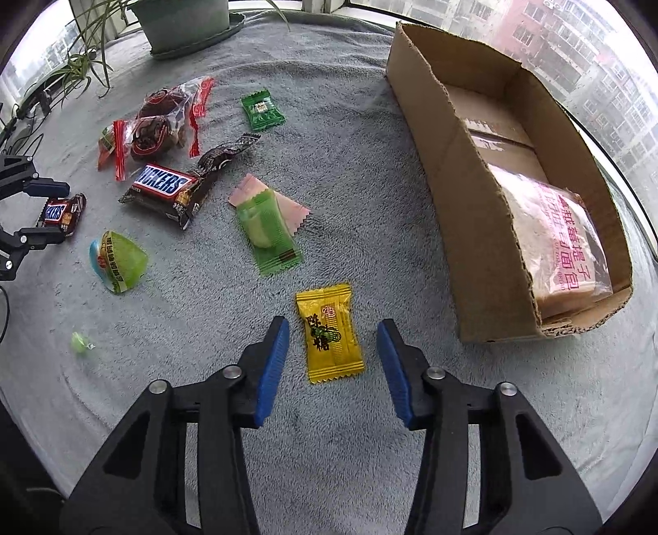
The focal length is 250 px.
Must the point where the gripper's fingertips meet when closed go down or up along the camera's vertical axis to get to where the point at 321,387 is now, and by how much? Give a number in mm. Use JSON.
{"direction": "down", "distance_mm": 27}

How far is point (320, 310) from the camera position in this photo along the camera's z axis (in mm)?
121

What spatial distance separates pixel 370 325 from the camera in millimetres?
128

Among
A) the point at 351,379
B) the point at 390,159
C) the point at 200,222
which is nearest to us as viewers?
the point at 351,379

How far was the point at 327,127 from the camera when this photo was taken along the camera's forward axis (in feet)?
0.550

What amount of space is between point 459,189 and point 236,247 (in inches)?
4.89

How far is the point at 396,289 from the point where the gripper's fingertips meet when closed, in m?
0.041

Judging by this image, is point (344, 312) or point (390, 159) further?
point (390, 159)

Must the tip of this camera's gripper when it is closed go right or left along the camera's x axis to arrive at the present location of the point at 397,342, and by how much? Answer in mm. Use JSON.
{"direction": "right", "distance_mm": 26}

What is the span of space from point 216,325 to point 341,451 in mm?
95

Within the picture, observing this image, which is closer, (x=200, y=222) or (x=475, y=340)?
(x=475, y=340)

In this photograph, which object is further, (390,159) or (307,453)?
(390,159)

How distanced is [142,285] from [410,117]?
0.714 feet

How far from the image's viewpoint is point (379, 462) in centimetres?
10.3

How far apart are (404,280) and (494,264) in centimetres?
5.4

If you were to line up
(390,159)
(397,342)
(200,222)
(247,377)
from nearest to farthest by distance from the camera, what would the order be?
(247,377), (397,342), (200,222), (390,159)

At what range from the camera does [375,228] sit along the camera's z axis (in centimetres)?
14.4

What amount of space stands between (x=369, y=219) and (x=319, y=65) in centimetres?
16.7

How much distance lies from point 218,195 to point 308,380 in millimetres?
121

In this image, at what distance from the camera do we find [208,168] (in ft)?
0.442

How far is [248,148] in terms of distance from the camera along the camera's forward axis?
157 mm

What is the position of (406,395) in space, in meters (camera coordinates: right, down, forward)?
(0.024, 0.043, 0.070)

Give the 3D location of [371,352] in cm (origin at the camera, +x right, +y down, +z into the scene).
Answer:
(2.1, 4.7, 12.3)

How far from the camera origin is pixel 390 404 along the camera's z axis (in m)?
0.115

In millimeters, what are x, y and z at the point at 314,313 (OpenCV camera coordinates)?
(-8, 26, 121)

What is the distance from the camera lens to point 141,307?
0.120 metres

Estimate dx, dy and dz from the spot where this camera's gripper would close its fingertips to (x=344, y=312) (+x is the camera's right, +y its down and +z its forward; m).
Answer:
(0.006, -0.012, -0.010)
